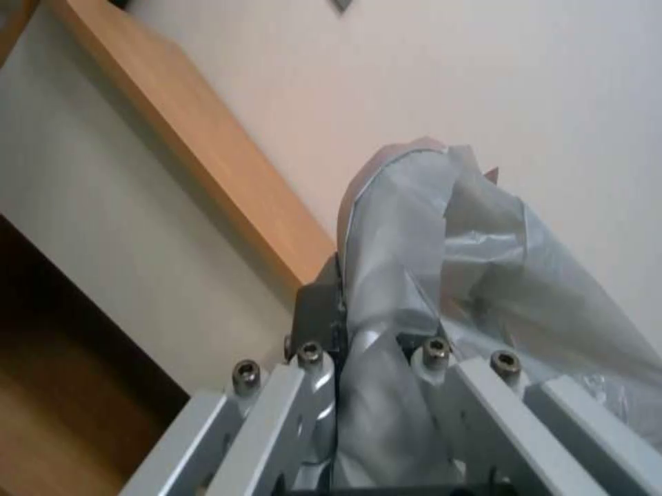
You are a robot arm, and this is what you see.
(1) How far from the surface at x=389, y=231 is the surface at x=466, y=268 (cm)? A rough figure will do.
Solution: 3
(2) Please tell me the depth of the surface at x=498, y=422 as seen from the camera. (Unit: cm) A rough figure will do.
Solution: 7
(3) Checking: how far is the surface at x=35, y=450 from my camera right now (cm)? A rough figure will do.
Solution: 44
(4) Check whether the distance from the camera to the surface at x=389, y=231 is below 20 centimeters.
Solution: Yes
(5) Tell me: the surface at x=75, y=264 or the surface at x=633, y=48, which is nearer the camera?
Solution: surface at x=75, y=264
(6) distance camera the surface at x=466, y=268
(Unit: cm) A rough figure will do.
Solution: 13
